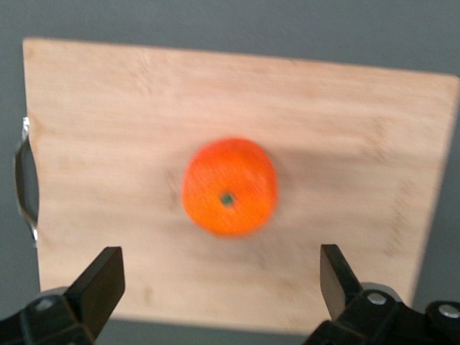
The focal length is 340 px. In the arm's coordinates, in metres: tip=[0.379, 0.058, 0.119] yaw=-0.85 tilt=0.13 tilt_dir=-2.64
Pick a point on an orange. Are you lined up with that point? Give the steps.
Orange: at (229, 190)
Spot straight below the gripper: (230, 217)
Offset right in the picture ≈ 0.000 m
Offset up in the picture ≈ 0.018 m
Picture right, in the arm's axes = (cos(yaw), sin(yaw)) = (cos(-0.85), sin(-0.85)) = (0.660, -0.751)
Picture up, in the arm's axes = (-sin(yaw), cos(yaw)) = (0.751, 0.660)
Move = offset right × picture right + offset up × picture up = 0.000 × (0.660, -0.751) + 0.018 × (0.751, 0.660) = (0.014, 0.012) m
Goal = tip + move = (0.379, 0.058) + (0.014, 0.012) = (0.393, 0.070) m
Length of the move = √(0.014² + 0.012²) = 0.018 m
Lined up (within 0.02 m)? 0.018 < 0.02, so yes
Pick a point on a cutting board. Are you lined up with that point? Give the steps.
Cutting board: at (355, 138)
Spot straight below the gripper: (230, 217)
Offset right in the picture ≈ 0.094 m
Offset up in the picture ≈ 0.040 m
Picture right, in the arm's axes = (cos(yaw), sin(yaw)) = (cos(-0.85), sin(-0.85)) = (0.660, -0.751)
Picture up, in the arm's axes = (-sin(yaw), cos(yaw)) = (0.751, 0.660)
Move = offset right × picture right + offset up × picture up = 0.094 × (0.660, -0.751) + 0.040 × (0.751, 0.660) = (0.092, -0.044) m
Goal = tip + move = (0.379, 0.058) + (0.092, -0.044) = (0.471, 0.014) m
Length of the move = √(0.092² + (-0.044)²) = 0.102 m
Lined up (within 0.02 m)? 0.102 ≥ 0.02, so no
